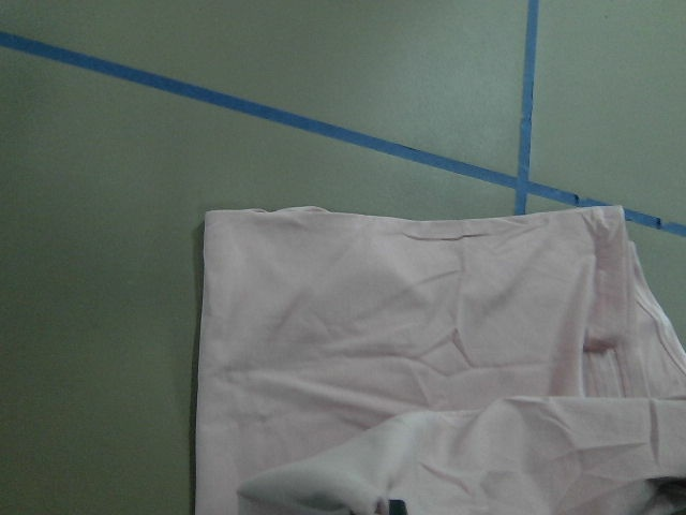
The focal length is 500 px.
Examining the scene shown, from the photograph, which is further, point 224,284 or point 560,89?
point 560,89

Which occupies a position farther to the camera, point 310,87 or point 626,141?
point 626,141

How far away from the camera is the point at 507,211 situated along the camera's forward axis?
379 mm

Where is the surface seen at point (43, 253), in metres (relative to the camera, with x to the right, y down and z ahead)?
(-0.181, -0.004, 0.300)

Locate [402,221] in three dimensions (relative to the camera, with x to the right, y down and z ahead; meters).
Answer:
(0.042, -0.028, 0.356)

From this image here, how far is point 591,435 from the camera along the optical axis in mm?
316

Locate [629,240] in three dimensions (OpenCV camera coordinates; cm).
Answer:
(22.8, -1.6, 39.7)

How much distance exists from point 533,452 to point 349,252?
170 mm

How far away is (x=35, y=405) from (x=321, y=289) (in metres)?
0.178

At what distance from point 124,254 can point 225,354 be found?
0.088 metres

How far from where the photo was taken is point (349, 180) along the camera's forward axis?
1.161 ft

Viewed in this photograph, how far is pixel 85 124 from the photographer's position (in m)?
0.323

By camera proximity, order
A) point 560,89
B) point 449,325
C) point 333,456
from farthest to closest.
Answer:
point 560,89
point 449,325
point 333,456

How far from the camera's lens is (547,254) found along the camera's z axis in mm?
377

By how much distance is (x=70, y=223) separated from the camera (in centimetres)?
30.7

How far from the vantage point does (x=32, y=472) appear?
27.3 centimetres

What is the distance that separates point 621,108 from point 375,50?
22.1 centimetres

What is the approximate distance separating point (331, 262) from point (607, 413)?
0.670ft

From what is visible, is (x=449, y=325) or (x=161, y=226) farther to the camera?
(x=449, y=325)

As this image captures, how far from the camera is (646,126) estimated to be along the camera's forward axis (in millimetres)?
431

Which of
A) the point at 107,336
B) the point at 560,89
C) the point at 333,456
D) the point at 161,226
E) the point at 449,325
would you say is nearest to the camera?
the point at 333,456

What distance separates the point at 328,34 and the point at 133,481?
1.080ft

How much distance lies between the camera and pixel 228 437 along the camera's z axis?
0.980 feet
